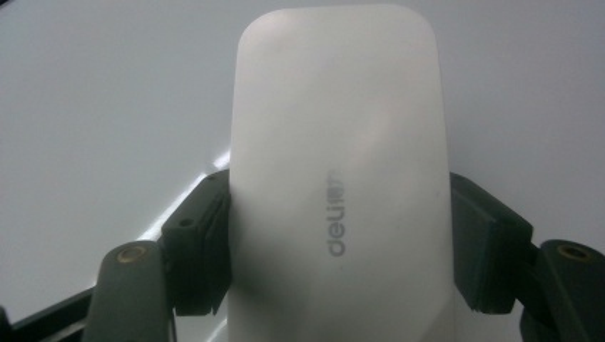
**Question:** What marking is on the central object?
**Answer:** A grey, partly faded "deli" logo

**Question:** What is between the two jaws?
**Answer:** A white, rounded rectangular object is between the two dark gripper jaws.

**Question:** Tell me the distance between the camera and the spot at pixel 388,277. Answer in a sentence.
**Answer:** The z-distance from the camera to the spot at pixel 388,277 is 8.3 cm.

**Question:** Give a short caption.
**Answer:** Gripper with a white branded object

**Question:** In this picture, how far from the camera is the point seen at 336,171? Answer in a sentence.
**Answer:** The point seen at 336,171 sits 8.8 cm from the camera.

